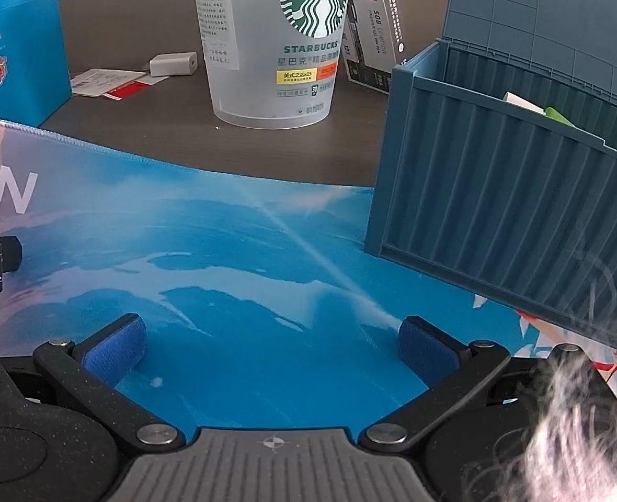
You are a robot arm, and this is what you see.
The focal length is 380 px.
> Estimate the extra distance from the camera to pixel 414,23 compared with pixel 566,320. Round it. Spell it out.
twenty-two centimetres
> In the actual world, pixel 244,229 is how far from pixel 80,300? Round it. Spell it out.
ten centimetres
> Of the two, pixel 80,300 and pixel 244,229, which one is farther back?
pixel 244,229
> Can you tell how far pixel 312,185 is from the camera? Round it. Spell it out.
twenty-five centimetres
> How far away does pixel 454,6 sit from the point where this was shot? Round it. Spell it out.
twenty-one centimetres
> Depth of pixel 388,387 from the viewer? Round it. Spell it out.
fifteen centimetres
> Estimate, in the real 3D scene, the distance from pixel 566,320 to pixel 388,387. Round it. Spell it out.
ten centimetres
